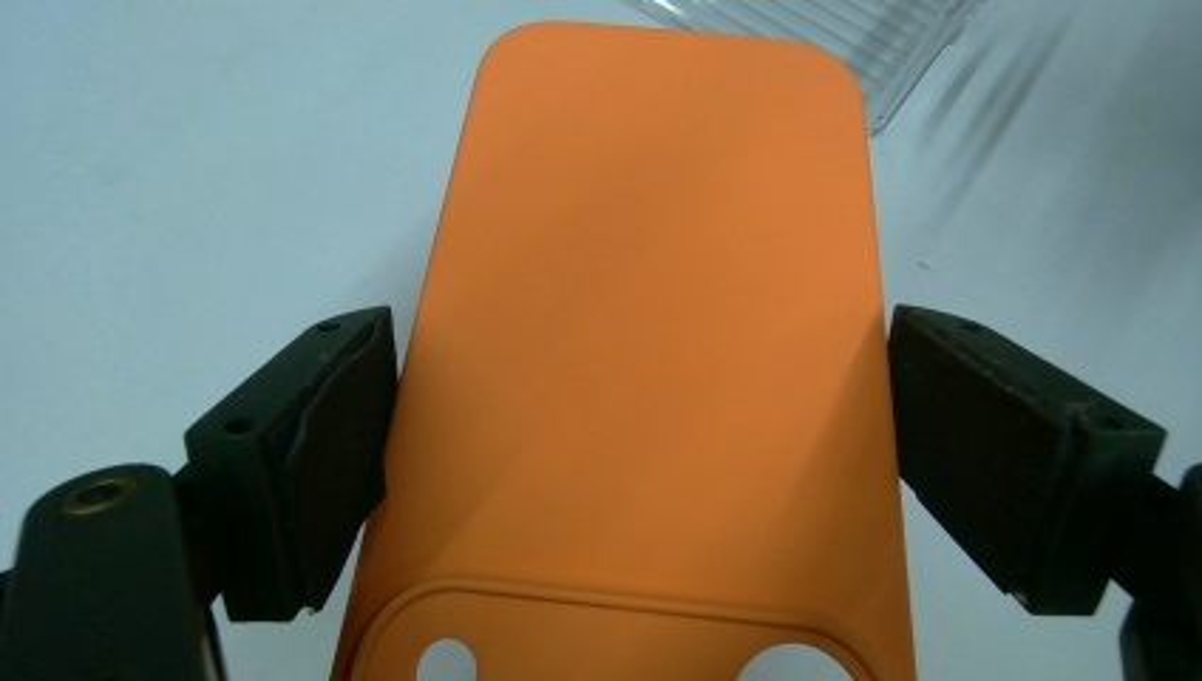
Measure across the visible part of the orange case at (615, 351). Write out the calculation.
True size ≈ 7.0 cm
Edge pixels: (409, 351), (883, 351)
Size in pixels = 883 − 409 = 474 px
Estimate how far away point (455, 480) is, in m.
0.083
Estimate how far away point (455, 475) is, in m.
0.083
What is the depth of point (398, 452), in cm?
8.5
